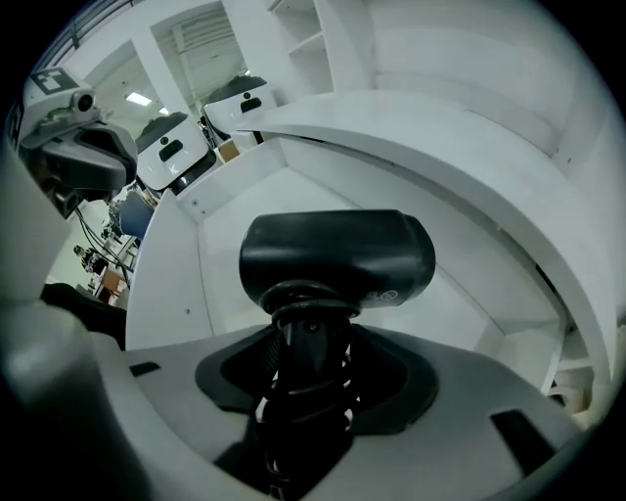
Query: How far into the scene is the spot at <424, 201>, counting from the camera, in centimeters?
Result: 12.2
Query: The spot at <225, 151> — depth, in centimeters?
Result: 72.2
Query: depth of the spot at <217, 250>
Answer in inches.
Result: 9.7
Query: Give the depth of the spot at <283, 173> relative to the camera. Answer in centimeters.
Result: 34.1
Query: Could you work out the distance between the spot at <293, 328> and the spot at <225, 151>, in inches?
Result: 41.5
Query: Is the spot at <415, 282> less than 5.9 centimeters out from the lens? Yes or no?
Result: No
